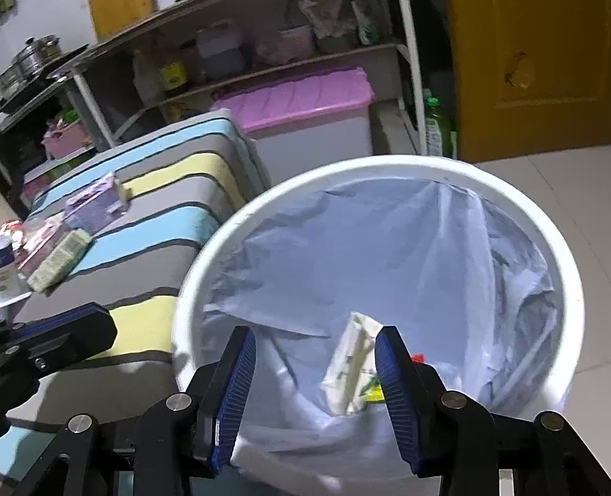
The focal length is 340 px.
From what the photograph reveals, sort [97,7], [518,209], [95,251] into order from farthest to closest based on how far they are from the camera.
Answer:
[97,7] > [95,251] > [518,209]

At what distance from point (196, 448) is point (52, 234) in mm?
330

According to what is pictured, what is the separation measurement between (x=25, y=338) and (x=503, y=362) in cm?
29.2

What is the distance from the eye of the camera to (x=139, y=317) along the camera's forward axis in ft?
0.71

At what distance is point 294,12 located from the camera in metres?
1.06

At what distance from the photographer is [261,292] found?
0.27 meters

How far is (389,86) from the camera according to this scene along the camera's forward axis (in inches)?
49.09

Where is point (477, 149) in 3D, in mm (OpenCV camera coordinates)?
(566, -328, 994)

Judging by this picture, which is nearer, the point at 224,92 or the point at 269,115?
the point at 269,115

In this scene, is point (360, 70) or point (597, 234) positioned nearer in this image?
point (597, 234)

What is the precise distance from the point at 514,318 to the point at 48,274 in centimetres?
40.2

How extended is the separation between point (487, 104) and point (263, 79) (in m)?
0.77

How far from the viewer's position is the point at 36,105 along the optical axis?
829mm

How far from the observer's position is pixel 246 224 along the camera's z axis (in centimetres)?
25.5

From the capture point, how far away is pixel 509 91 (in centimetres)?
84.2

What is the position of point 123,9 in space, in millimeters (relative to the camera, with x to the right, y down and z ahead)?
(-723, -944, 958)

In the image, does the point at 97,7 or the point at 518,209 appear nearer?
the point at 518,209

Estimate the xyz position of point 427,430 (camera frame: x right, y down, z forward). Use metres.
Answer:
(0.028, 0.042, 0.067)

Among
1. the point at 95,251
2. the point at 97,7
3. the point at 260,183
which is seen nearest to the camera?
the point at 95,251

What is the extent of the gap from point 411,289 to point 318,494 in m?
0.21

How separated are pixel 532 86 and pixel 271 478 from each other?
3.894 feet

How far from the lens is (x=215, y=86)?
43.98 inches

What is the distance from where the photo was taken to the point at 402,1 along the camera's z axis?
66.3 cm
